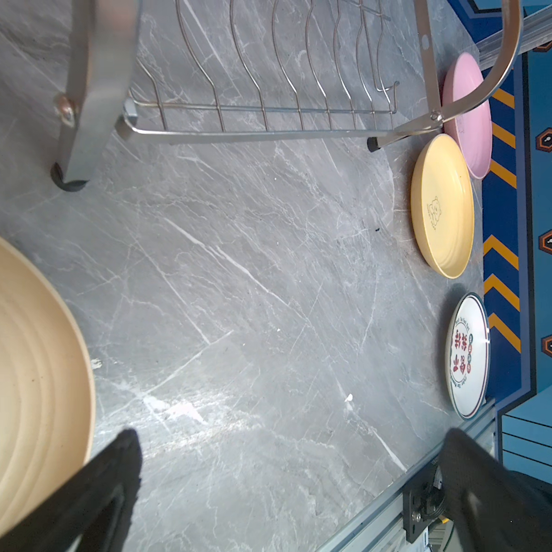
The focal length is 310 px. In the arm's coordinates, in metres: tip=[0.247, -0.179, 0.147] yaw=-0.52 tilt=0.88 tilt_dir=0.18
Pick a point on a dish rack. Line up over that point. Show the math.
Dish rack: pixel (122, 93)
Where the gripper would land: (140, 368)
Error right in the image ~ -0.041 m
Error up in the image ~ 0.098 m
Image right, in the arm's axes = (cos(yaw), sin(yaw)) = (cos(-0.52), sin(-0.52)) = (0.868, -0.497)
Image up, in the arm's axes = (-sin(yaw), cos(yaw)) = (0.497, 0.868)
Move = error right * image right + error up * image up = -0.041 * (0.868, -0.497) + 0.098 * (0.497, 0.868) = (0.013, 0.105) m
Goal = tip + move = (0.247, -0.179) + (0.013, 0.105) = (0.260, -0.074) m
Distance to move = sqrt(0.013**2 + 0.105**2) = 0.106 m
Lined up already (within 0.02 m)? 0.106 >= 0.02, so no
